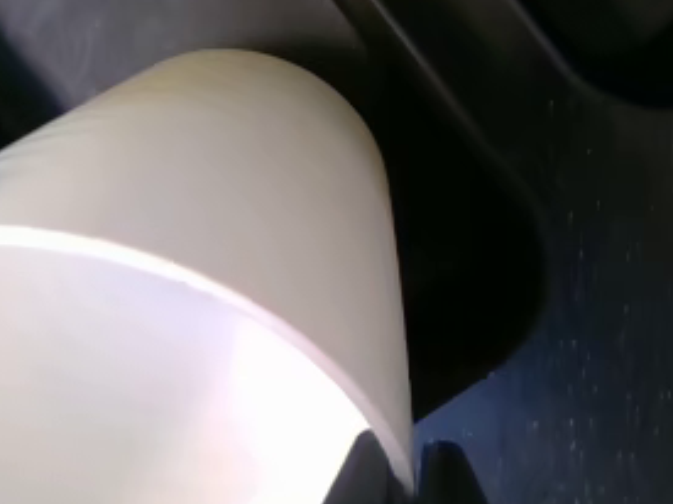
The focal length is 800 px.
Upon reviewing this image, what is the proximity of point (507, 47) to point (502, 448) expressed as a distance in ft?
0.277

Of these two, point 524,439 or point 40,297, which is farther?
point 524,439

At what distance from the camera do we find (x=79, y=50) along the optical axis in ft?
0.538

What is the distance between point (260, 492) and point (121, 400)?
2.7 cm

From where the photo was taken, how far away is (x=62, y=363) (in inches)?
5.01

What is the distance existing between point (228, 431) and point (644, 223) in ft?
0.292

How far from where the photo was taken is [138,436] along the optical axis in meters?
0.130

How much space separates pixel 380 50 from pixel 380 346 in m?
0.085

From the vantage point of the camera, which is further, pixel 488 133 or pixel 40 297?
pixel 488 133

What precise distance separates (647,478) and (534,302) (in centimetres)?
4.6

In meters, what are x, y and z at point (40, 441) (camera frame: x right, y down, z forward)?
(-0.042, 0.027, 0.120)

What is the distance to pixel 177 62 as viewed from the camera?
15.3 centimetres

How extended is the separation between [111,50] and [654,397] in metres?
0.132

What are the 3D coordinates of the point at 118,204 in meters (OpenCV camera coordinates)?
(-0.021, -0.005, 0.078)

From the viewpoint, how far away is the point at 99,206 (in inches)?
3.04

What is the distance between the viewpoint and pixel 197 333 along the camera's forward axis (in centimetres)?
14.3

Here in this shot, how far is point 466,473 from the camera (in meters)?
0.088

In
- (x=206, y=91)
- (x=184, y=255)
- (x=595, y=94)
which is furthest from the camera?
(x=595, y=94)

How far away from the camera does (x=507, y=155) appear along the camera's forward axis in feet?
0.516

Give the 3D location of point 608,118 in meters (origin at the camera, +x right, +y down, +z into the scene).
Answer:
(0.054, -0.026, 0.153)

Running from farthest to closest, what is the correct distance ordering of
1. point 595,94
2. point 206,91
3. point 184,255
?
point 595,94
point 206,91
point 184,255

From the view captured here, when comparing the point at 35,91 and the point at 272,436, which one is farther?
the point at 35,91

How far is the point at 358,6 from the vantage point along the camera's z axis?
0.155 m
